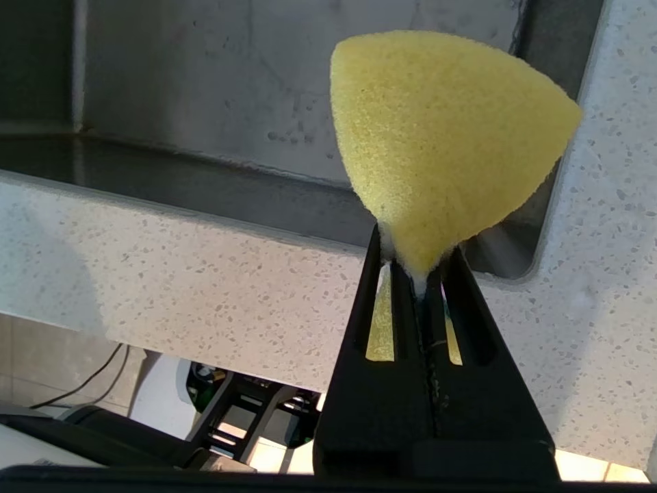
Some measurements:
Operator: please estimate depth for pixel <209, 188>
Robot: 0.382 meters.
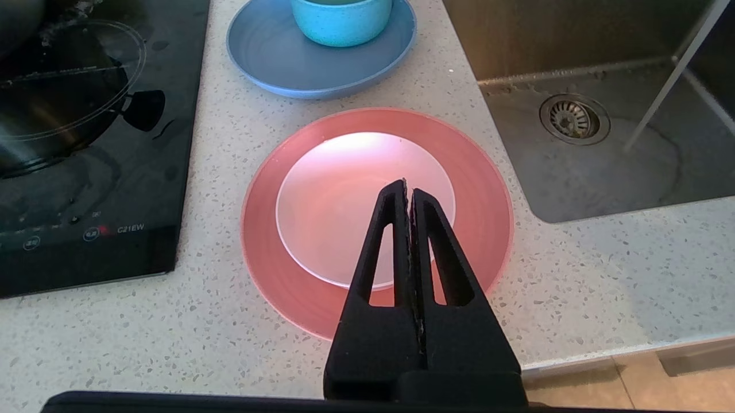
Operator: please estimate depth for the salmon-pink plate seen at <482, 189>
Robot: 0.268 meters.
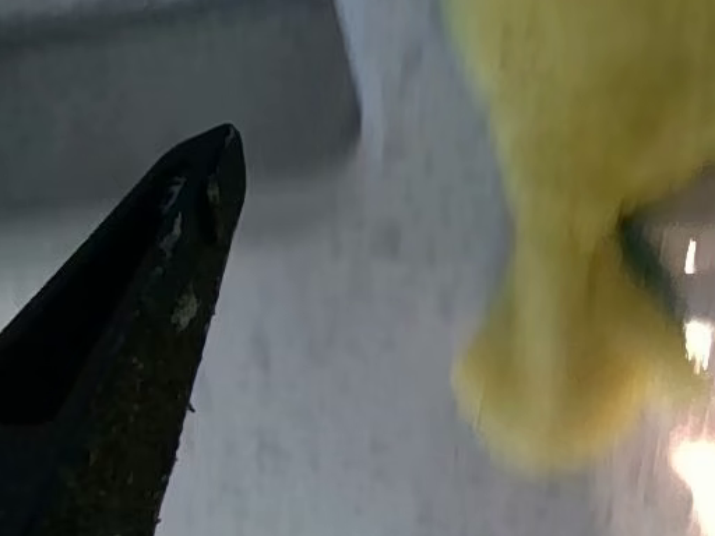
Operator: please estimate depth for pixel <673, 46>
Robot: 0.101 meters.
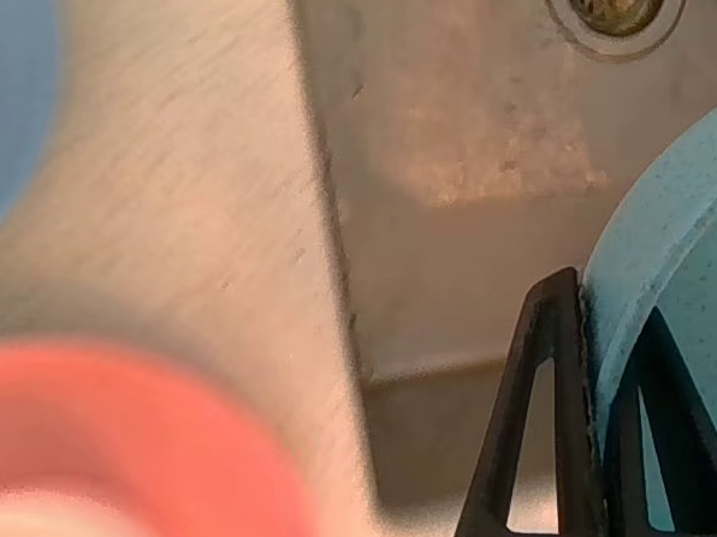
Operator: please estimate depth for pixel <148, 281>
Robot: 0.320 meters.
